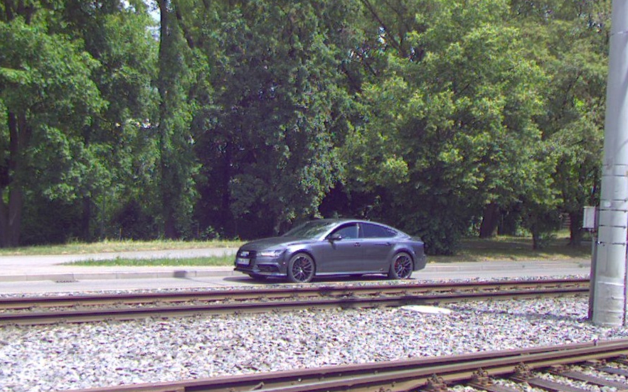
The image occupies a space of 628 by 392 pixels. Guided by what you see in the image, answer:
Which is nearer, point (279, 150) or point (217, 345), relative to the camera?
point (217, 345)

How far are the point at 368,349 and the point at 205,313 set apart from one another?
9.23ft

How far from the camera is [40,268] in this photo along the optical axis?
14482 millimetres

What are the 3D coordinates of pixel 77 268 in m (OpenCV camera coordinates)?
(-5.23, 1.55, 14.93)

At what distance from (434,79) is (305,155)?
630 cm

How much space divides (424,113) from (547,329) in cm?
1464

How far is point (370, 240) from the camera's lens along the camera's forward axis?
645 inches

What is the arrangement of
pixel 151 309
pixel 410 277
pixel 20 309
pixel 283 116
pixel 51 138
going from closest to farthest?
1. pixel 20 309
2. pixel 151 309
3. pixel 410 277
4. pixel 51 138
5. pixel 283 116

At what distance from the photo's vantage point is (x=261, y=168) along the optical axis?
102 feet

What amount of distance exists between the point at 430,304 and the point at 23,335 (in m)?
6.31

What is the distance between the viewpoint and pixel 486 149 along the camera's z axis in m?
22.9

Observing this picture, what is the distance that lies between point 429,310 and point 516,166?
46.6 feet

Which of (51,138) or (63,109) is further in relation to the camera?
(63,109)

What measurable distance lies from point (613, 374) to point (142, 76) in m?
20.2

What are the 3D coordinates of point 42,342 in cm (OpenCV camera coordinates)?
(-293, 152, 722)

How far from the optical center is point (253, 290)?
1212 cm

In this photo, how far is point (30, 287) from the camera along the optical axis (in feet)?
40.0

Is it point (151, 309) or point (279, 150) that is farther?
point (279, 150)

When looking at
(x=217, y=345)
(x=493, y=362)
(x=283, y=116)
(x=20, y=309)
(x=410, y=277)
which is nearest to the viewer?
(x=493, y=362)

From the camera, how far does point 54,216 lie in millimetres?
40638

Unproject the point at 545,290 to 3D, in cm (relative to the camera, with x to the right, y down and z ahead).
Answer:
(444, 177, 1424)

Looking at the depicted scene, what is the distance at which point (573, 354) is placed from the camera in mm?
7703

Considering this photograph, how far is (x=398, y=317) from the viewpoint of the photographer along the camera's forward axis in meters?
9.98
